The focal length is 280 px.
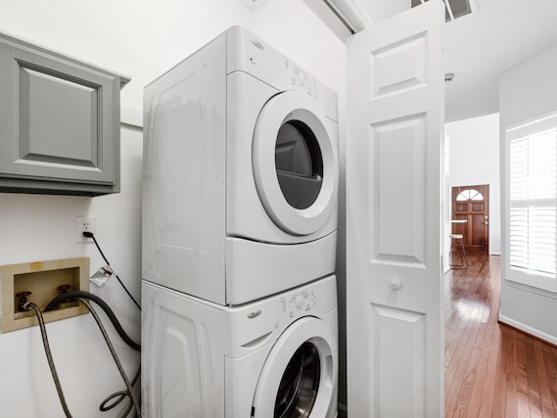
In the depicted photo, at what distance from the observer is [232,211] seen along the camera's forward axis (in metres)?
0.83

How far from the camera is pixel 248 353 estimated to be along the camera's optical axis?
32.8 inches

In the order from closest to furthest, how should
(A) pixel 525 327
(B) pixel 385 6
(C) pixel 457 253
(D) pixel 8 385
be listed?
(D) pixel 8 385, (B) pixel 385 6, (A) pixel 525 327, (C) pixel 457 253

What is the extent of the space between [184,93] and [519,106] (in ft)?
11.5

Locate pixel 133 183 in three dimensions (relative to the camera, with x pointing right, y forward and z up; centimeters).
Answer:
(-71, 133, 12)

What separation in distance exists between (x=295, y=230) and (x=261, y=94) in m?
0.48

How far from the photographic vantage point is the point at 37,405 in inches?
40.3

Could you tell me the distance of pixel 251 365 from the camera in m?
0.84

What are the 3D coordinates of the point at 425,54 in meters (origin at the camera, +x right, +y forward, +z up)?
(0.59, 1.13, 0.62)

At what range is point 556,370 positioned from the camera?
2.19m

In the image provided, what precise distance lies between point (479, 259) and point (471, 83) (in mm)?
5221

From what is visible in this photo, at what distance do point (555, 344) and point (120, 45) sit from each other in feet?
13.2

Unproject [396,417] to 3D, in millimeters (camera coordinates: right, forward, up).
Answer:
(512, 1216, -904)

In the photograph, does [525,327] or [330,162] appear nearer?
[330,162]

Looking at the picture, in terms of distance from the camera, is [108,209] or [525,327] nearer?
[108,209]

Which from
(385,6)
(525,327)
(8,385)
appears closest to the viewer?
(8,385)

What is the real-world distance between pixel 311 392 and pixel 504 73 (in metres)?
3.73

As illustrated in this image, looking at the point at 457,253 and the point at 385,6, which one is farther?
the point at 457,253

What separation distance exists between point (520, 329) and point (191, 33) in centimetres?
396

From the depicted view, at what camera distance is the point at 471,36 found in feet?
7.95

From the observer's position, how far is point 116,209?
1.27m

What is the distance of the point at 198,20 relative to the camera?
160 centimetres

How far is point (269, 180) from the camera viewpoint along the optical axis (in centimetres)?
90
